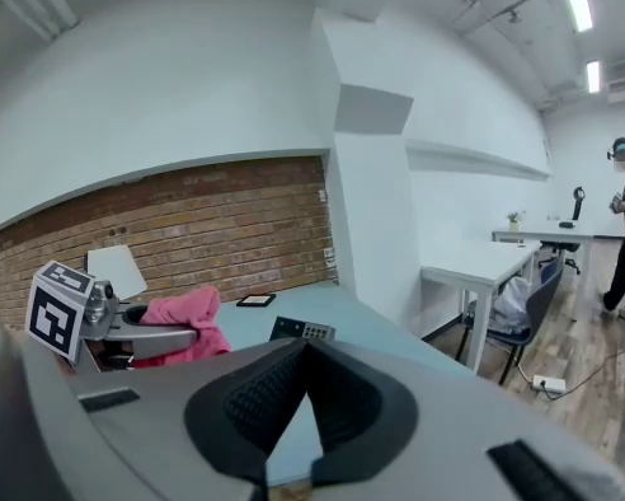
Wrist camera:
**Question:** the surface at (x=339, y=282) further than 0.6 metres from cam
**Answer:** yes

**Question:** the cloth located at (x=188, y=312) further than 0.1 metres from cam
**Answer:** yes

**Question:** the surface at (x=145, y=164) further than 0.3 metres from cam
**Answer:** yes

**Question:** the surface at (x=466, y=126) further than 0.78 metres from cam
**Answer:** yes

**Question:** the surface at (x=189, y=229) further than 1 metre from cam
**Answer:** no

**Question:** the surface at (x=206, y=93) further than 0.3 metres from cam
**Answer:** yes

